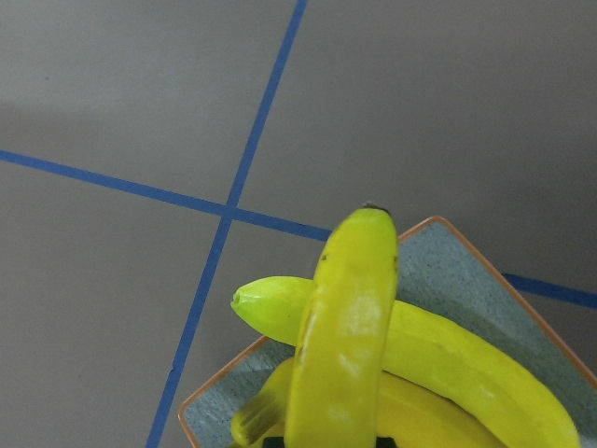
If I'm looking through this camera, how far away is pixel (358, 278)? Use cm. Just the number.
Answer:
15.1
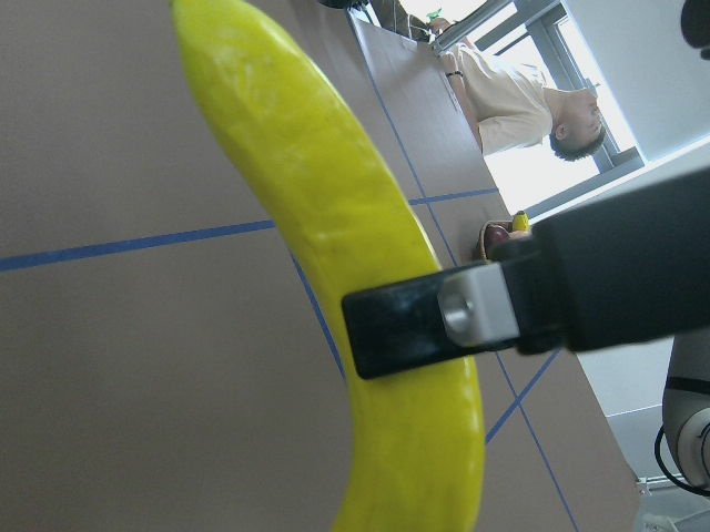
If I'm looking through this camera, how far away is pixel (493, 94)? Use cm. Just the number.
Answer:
192.4
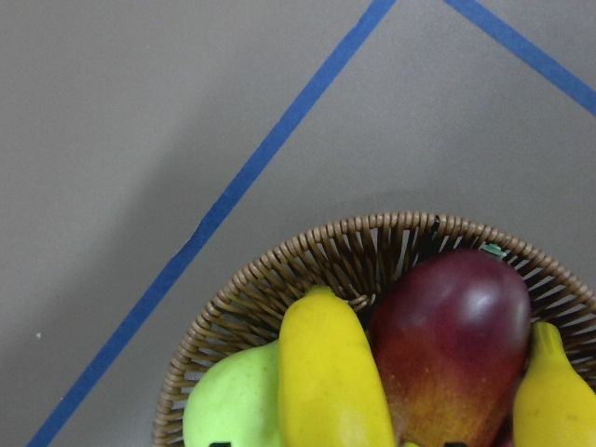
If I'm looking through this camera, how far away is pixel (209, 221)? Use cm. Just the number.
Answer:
24.0
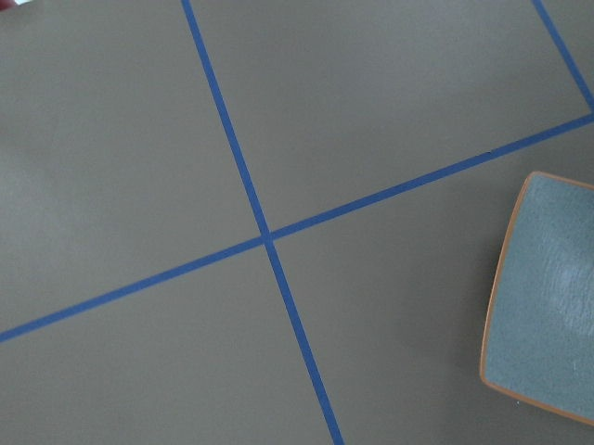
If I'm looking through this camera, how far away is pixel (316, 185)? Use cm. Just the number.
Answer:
48.8
